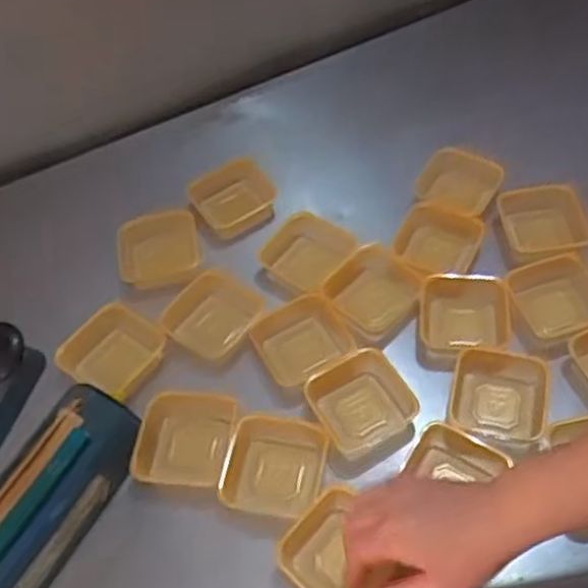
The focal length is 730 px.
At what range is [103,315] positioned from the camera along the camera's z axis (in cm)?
77.6

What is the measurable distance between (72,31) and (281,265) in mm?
493

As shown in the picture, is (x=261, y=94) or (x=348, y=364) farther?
(x=261, y=94)

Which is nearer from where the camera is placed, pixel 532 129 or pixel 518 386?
pixel 518 386

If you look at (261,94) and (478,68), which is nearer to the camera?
(261,94)

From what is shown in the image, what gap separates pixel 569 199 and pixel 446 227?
0.152 metres

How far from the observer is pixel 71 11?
3.213 feet

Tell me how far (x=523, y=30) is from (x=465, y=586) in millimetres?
929

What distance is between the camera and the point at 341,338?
76.4cm

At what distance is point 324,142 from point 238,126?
0.479ft

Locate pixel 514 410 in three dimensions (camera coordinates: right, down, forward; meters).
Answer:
(0.213, 0.112, 0.700)

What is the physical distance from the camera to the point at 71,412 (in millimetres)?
650

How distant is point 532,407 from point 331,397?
0.193 m

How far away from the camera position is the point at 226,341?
2.483ft

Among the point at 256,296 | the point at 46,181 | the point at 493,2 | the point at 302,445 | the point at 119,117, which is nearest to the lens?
the point at 302,445

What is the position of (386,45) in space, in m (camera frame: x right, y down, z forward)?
(0.136, -0.367, 1.051)

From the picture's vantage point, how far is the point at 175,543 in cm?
69.2

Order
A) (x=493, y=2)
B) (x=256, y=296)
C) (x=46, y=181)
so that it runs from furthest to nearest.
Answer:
(x=493, y=2), (x=46, y=181), (x=256, y=296)

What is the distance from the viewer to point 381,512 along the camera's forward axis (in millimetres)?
540

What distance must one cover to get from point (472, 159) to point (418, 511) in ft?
1.585

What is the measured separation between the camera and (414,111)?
44.86 inches

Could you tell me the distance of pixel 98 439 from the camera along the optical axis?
2.153 ft

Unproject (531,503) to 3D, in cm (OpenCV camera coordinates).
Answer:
(16.1, 14.1, 49.3)
